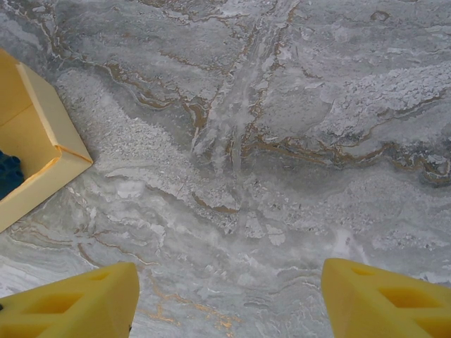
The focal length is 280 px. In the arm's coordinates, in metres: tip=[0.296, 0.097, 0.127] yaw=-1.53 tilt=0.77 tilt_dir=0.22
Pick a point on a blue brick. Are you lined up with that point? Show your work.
Blue brick: at (11, 175)
Going straight down, the gripper lands at: (256, 265)
Error right in the picture ≈ -0.210 m
Error up in the picture ≈ 0.078 m
Picture right, in the arm's axes = (cos(yaw), sin(yaw)) = (cos(-1.53), sin(-1.53)) = (0.041, -0.999)
Picture up, in the arm's axes = (-sin(yaw), cos(yaw)) = (0.999, 0.041)
Move = error right × picture right + error up × picture up = -0.210 × (0.041, -0.999) + 0.078 × (0.999, 0.041) = (0.069, 0.213) m
Goal = tip + move = (0.296, 0.097) + (0.069, 0.213) = (0.365, 0.310) m
Length of the move = √(0.069² + 0.213²) = 0.224 m
Lined up (within 0.02 m)? 0.224 ≥ 0.02, so no
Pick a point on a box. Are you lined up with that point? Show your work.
Box: at (38, 133)
Going straight down, the gripper lands at: (256, 265)
Error right in the picture ≈ -0.202 m
Error up in the picture ≈ 0.122 m
Picture right, in the arm's axes = (cos(yaw), sin(yaw)) = (cos(-1.53), sin(-1.53)) = (0.041, -0.999)
Picture up, in the arm's axes = (-sin(yaw), cos(yaw)) = (0.999, 0.041)
Move = error right × picture right + error up × picture up = -0.202 × (0.041, -0.999) + 0.122 × (0.999, 0.041) = (0.114, 0.207) m
Goal = tip + move = (0.296, 0.097) + (0.114, 0.207) = (0.410, 0.304) m
Length of the move = √(0.114² + 0.207²) = 0.236 m
Lined up (within 0.02 m)? 0.236 ≥ 0.02, so no
